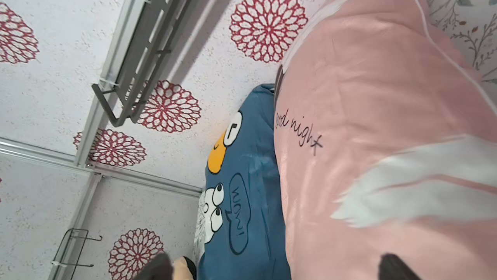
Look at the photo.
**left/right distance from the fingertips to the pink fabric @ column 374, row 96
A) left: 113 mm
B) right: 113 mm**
B) right: 113 mm

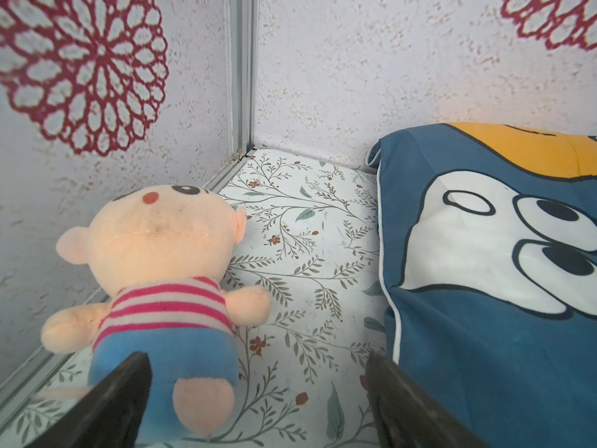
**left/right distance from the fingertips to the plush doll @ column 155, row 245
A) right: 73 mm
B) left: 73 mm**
B) left: 73 mm

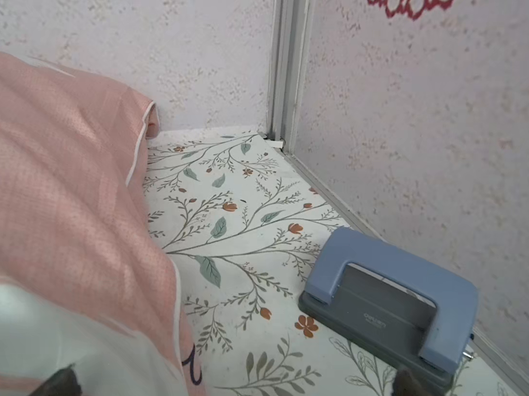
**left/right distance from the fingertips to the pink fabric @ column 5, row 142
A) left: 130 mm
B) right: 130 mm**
A) left: 130 mm

